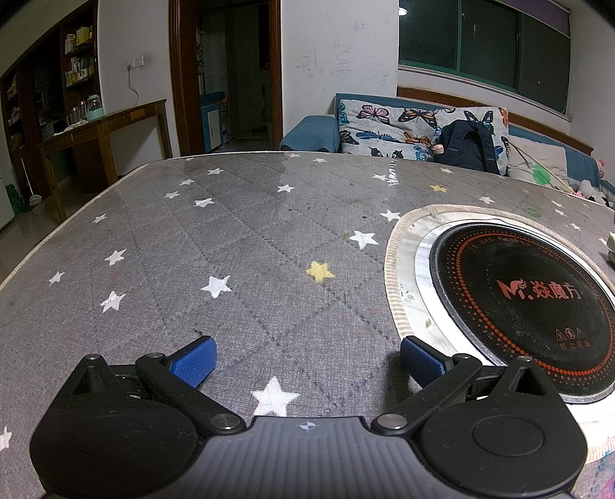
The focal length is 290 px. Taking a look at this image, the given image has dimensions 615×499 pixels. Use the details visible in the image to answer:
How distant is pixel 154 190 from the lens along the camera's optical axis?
34.3cm

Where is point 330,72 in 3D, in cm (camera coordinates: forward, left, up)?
(151.1, -12.6, 125.3)

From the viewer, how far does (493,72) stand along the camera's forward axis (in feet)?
5.546

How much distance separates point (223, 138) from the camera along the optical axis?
2921 mm

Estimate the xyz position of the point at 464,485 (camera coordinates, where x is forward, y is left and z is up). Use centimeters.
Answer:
(3.5, -2.8, -3.9)

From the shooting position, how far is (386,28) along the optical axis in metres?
1.278

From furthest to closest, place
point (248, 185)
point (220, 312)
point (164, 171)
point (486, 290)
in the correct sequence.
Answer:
point (164, 171) > point (248, 185) > point (486, 290) > point (220, 312)

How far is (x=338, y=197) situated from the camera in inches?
12.07

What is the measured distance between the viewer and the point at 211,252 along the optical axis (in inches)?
8.84

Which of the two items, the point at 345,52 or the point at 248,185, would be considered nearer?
the point at 248,185

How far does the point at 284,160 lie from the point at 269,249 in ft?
0.796

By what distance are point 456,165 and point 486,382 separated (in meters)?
1.409

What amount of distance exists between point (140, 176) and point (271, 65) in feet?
5.277

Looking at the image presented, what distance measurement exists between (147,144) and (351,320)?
2.406 metres

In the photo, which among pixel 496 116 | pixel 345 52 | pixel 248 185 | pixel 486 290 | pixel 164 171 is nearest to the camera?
pixel 486 290

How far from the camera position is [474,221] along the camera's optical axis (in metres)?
0.283

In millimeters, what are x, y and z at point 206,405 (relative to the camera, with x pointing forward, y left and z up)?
(65, 27, -36)

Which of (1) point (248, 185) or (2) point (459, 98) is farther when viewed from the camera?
(2) point (459, 98)

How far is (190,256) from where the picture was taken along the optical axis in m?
0.219

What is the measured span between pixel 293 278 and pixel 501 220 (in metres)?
0.264

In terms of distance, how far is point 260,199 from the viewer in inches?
11.91

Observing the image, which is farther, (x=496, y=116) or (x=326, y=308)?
(x=496, y=116)

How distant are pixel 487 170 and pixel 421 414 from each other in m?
1.501
